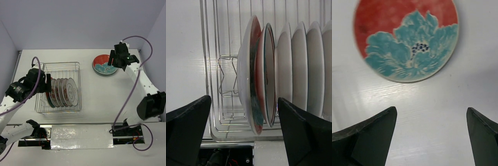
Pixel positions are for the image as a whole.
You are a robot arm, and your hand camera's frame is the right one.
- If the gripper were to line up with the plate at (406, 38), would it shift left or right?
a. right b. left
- b. left
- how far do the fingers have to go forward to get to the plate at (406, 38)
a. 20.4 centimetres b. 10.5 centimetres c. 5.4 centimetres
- a. 20.4 centimetres
